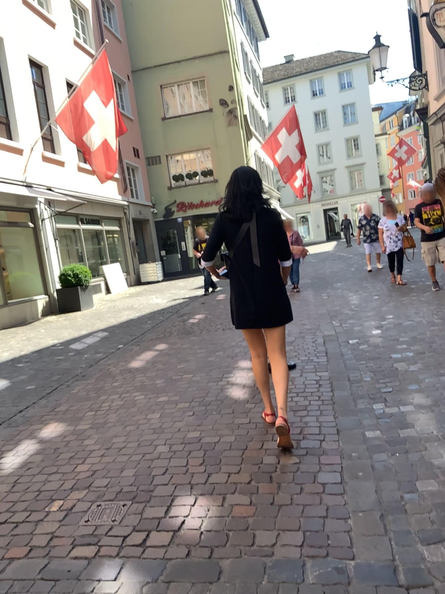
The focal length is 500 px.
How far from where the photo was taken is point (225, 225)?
3123 mm

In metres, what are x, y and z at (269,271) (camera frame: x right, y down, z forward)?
(0.28, -0.15, 3.05)

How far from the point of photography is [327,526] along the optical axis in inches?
85.7

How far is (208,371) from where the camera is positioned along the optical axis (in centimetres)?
499

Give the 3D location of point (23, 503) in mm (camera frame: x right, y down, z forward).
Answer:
(-1088, 1130, 2697)

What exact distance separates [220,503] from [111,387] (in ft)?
8.58

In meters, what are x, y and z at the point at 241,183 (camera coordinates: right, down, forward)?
(0.11, -0.68, 3.00)

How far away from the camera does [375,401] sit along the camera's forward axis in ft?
11.8

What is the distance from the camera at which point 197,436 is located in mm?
3320

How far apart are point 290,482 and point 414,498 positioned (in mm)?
610

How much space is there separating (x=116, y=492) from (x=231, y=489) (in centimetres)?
64

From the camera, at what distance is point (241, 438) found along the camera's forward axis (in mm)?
3203

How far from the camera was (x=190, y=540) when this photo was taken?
2.17m

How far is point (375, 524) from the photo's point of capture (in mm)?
2160

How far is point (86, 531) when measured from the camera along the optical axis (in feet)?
7.68

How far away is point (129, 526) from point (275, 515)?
0.69m
